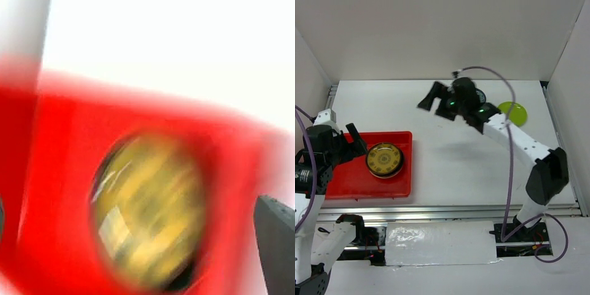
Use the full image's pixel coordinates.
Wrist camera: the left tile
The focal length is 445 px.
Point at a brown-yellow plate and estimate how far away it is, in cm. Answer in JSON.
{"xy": [150, 209], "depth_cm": 44.0}
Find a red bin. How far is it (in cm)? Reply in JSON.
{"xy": [43, 255], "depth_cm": 64.9}
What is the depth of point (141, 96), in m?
0.520
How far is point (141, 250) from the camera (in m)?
0.448
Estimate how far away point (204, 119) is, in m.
0.442
